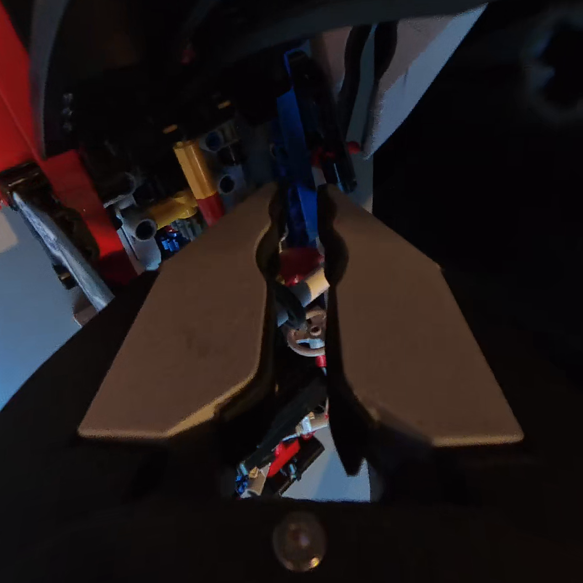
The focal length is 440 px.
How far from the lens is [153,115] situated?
0.097 meters

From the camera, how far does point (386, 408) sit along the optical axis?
2.79 inches

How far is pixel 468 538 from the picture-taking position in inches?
2.12

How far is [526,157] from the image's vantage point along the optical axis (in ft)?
0.691

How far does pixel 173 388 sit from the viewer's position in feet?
0.244

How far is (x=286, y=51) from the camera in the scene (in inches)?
4.70

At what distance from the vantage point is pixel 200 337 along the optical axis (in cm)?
8.2

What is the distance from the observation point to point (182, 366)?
7.7cm

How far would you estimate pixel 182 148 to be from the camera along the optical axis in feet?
0.349

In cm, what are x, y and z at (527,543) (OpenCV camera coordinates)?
(2.6, 2.7, 5.4)
